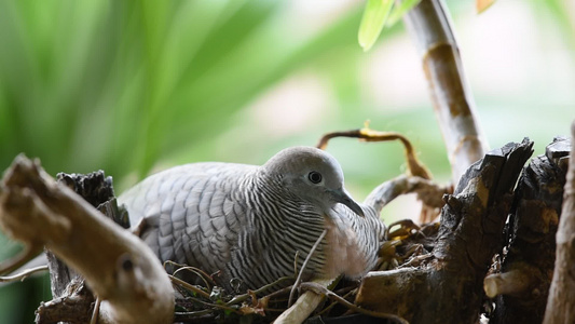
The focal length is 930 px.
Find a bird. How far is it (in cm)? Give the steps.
Position in the image: (257, 218)
Endpoints: (119, 203), (384, 227)
Span in the image = √((384 − 119)² + (227 − 203)²) = 266 px
True span ≈ 12.5 cm
Depth = focal length × true span ÷ span in the image = 930 × 12.5 ÷ 266 = 43.7 cm
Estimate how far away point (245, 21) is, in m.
0.59
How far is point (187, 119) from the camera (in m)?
0.60
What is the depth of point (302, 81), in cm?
61.6
